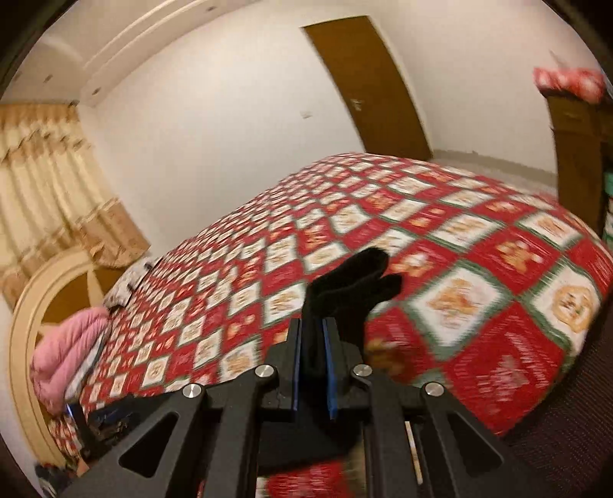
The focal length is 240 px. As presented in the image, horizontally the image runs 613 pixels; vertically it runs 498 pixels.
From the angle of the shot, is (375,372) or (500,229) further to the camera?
(500,229)

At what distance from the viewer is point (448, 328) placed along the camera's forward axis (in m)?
0.178

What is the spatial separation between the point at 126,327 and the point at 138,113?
245.8 centimetres

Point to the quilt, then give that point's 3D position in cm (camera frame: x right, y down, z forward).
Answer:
[478, 306], at (15.5, 3.9, 17.2)

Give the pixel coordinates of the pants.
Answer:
(353, 283)

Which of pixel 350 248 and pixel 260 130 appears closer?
pixel 350 248

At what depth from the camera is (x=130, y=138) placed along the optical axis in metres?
1.797

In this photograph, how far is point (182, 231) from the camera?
2.422m

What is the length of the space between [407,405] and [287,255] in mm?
522

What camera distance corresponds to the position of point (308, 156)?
92.19 inches

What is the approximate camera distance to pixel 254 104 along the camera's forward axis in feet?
6.525

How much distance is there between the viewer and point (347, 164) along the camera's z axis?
101.0 centimetres

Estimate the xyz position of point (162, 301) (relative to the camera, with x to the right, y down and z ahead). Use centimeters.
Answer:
(-54.2, 13.9, 74.0)

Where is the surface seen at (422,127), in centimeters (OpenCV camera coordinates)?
(142.0, -170.8, 234.6)

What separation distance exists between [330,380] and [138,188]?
2952mm

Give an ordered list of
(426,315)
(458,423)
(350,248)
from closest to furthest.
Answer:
(458,423) < (426,315) < (350,248)

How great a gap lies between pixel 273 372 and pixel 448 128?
9.546 feet

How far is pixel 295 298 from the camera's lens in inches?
15.23

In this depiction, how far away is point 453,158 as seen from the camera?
211.8 cm
